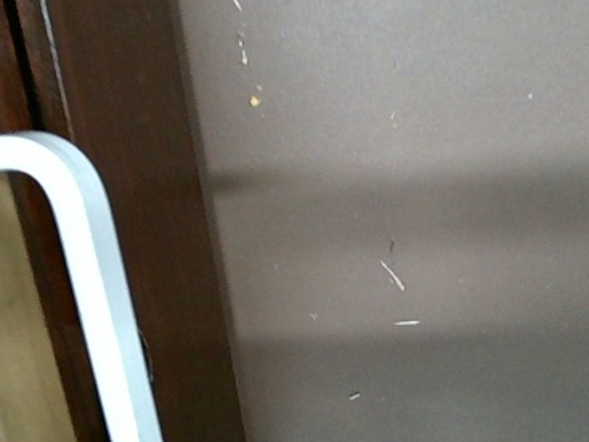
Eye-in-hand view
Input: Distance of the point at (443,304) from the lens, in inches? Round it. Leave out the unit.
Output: 11
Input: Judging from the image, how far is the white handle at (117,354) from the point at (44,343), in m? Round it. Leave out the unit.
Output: 0.03
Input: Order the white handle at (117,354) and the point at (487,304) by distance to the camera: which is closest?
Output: white handle at (117,354)
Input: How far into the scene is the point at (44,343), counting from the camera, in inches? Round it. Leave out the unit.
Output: 6
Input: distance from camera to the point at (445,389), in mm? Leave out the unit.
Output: 297
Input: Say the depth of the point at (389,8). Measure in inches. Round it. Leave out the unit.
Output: 10
